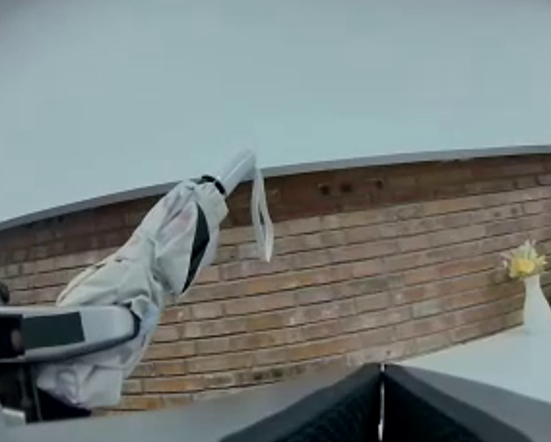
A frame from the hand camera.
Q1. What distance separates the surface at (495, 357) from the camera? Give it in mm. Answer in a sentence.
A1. The camera sees the surface at (495, 357) at a depth of 639 mm.

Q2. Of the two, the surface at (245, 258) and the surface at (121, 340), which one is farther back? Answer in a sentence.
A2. Of the surface at (245, 258) and the surface at (121, 340), the one sitting further away is the surface at (245, 258).

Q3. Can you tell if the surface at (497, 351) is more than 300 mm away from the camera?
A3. Yes.

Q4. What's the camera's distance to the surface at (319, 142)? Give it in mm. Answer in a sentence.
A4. The surface at (319, 142) has a depth from the camera of 905 mm.

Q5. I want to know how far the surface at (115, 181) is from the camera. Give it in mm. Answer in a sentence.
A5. The surface at (115, 181) is at a depth of 1003 mm.

